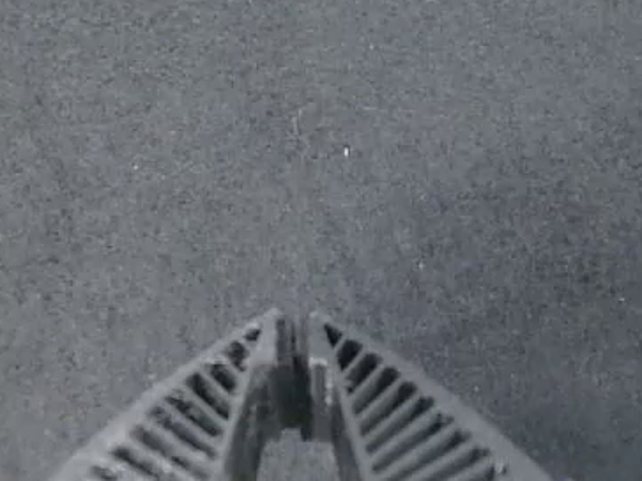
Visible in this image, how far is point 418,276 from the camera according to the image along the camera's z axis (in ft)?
0.568

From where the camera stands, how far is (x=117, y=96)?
0.639 feet

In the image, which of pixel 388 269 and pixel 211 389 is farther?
pixel 388 269

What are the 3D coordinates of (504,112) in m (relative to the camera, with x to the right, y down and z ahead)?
(0.042, -0.029, 0.181)

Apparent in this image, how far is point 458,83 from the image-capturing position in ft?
0.604

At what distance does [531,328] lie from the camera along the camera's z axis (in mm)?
167

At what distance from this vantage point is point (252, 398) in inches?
4.39

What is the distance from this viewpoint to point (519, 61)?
18.4 cm

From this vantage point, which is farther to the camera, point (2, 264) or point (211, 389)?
point (2, 264)

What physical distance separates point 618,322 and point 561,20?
72 mm

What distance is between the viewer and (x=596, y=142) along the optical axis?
176 millimetres

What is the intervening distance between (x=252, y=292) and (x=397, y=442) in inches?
3.26

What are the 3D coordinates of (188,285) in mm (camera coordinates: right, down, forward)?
(-29, 10, 180)

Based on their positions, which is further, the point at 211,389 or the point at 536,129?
the point at 536,129

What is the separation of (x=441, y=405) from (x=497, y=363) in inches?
2.60

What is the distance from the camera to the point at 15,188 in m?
0.192

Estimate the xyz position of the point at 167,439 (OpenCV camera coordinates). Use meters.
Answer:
(-0.019, 0.024, 0.099)

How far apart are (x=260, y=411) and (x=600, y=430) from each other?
8.0 centimetres

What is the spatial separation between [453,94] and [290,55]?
40mm

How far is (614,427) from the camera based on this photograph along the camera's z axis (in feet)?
0.523

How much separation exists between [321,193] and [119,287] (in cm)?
5.0
